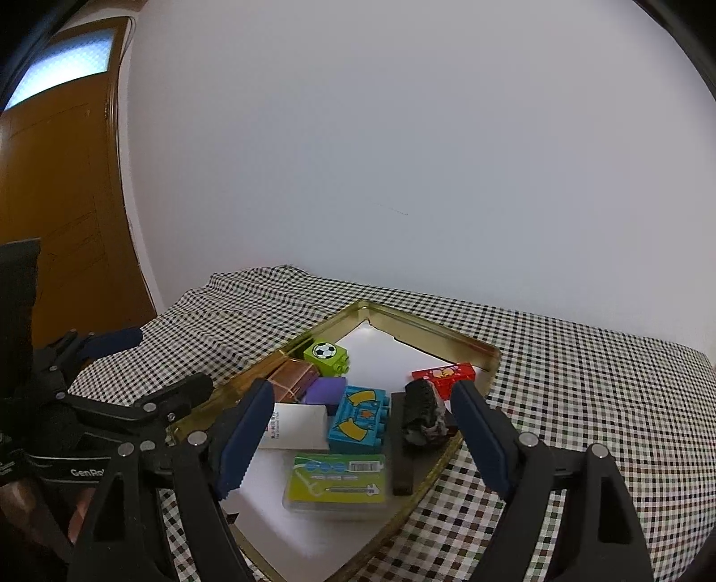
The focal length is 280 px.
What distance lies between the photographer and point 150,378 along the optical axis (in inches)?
13.75

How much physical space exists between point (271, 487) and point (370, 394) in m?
0.14

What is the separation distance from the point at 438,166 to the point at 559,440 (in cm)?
41.1

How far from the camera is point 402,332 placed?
0.35 m

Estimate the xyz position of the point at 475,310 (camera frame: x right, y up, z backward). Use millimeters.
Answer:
(203, -8, -453)

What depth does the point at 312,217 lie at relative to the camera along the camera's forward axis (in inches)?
20.84

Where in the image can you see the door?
[54,202]

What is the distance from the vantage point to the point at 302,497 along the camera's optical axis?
163mm

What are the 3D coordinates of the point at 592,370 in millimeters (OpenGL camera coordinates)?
(347, -94, -292)

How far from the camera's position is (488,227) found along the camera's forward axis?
39.4 cm

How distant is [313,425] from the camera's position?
235 mm

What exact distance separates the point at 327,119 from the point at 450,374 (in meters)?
0.45

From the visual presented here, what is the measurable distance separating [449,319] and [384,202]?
224 millimetres

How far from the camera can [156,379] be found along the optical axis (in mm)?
347

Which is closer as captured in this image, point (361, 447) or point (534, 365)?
point (361, 447)

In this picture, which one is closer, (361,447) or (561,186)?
(361,447)

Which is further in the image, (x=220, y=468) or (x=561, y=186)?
(x=561, y=186)

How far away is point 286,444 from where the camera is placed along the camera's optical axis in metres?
0.23
